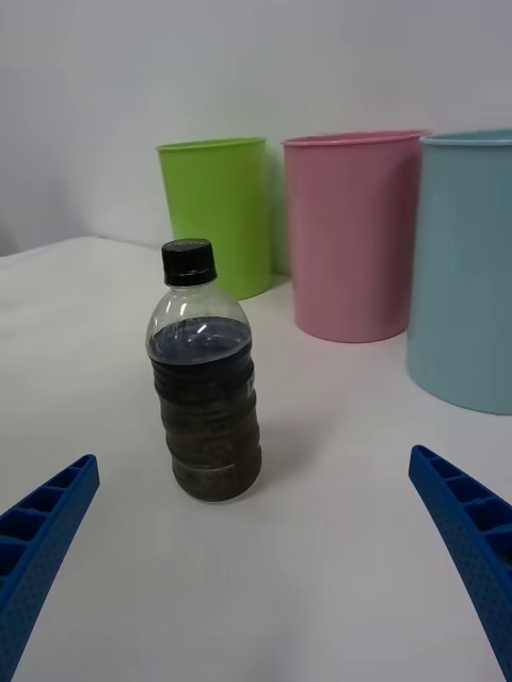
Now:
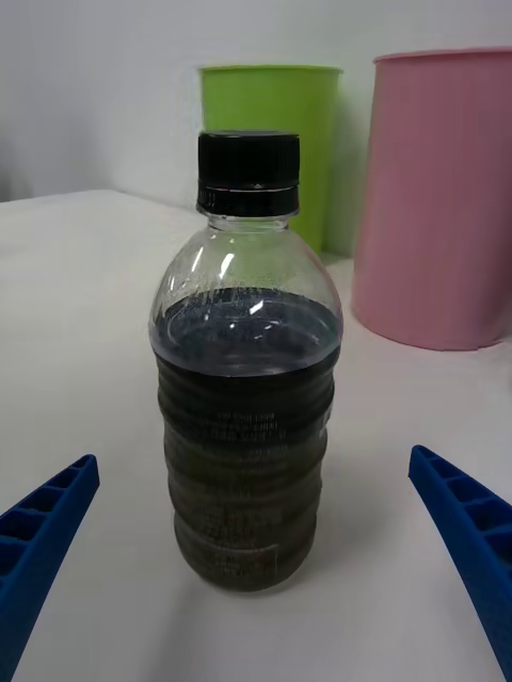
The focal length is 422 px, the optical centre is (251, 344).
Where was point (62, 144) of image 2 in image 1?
[40, 198]
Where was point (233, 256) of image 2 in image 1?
[186, 304]
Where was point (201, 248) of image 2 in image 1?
[169, 302]
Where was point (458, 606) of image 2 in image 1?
[347, 492]
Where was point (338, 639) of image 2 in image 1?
[276, 516]
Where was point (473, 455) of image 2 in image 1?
[370, 410]
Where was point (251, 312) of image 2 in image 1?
[198, 332]
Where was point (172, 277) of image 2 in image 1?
[155, 318]
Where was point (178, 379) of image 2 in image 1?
[164, 370]
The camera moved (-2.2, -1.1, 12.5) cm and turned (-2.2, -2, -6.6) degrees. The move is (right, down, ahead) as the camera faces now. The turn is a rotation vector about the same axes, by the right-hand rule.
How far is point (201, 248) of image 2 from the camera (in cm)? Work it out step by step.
Same point in image 1: (169, 302)
Lens distortion: small
Corrected for the turn = (169, 302) rotated by (2.2, 2, 6.6) degrees = (190, 278)
Disparity in y = 278 − 248 = 30 px
Pixels from centre = 278 − 344 = -66 px
Depth = (focal length × move down − pixels from centre × move ahead) / disparity = (422 × (-1.1) − (-66) × 12.5) / 30 = (-464.2 − (-825)) / 30 = 360.8 / 30 = 12.0 cm
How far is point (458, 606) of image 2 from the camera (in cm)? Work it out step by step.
Same point in image 1: (347, 492)
Lens distortion: too large to triangulate
Estimated depth ≈ 18.0 cm
